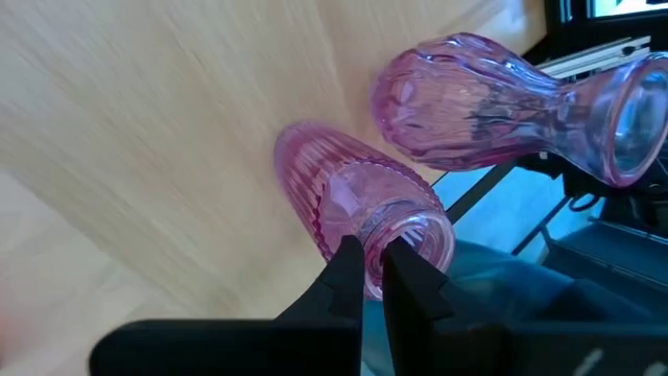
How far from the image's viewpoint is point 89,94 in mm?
217

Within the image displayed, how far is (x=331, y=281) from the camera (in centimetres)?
7.3

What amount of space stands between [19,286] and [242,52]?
0.766 feet

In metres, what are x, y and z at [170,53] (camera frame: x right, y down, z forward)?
(-0.112, -0.093, 0.227)

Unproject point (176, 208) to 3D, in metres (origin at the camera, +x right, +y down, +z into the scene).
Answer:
(-0.129, 0.013, 0.272)

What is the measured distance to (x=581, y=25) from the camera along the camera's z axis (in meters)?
0.39

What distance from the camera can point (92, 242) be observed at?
0.25 metres

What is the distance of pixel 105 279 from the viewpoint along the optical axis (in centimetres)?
26.7

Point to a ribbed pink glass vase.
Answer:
[350,198]

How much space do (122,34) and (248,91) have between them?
86mm

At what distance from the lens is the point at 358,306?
0.207 ft

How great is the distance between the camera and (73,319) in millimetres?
264

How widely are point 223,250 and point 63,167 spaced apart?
131mm

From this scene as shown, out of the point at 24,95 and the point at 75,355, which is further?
the point at 75,355

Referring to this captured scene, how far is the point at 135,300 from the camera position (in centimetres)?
28.1

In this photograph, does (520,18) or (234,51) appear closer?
(234,51)

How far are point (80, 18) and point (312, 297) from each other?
234mm
